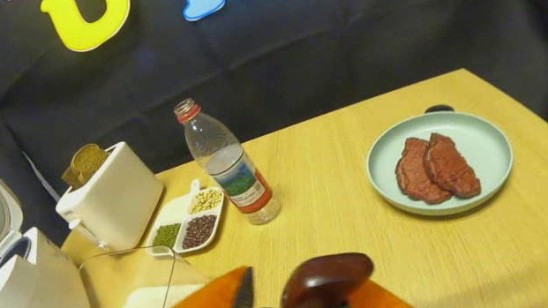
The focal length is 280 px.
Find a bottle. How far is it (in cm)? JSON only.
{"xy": [229, 165], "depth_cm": 35.1}
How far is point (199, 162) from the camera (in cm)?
34.8
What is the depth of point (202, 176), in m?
0.609
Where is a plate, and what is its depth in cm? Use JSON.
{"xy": [492, 165], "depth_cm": 28.8}
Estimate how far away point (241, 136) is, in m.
0.778
